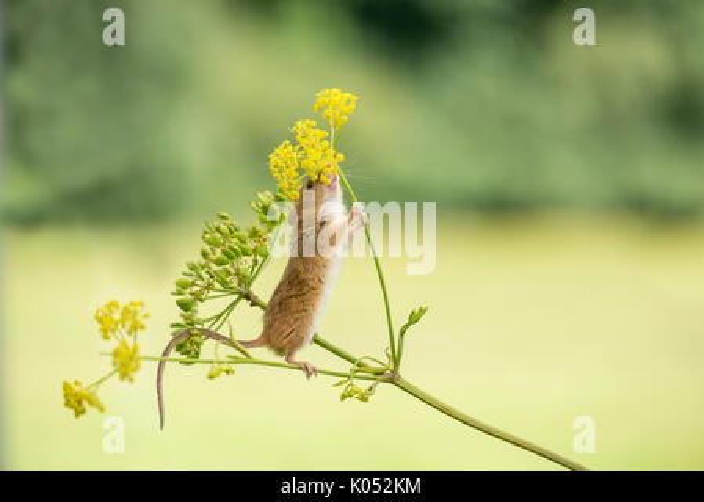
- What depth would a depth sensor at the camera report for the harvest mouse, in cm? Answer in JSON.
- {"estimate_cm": 38.3}
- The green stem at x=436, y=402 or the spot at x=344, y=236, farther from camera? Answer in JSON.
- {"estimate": "spot at x=344, y=236"}
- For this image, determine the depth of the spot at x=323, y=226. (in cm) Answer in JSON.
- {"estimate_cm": 39.1}
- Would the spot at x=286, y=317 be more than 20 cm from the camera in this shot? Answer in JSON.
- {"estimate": true}
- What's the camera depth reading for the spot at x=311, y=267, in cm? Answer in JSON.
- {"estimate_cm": 38.4}
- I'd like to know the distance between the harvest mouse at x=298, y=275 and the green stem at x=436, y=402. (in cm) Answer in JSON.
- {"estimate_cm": 7.6}
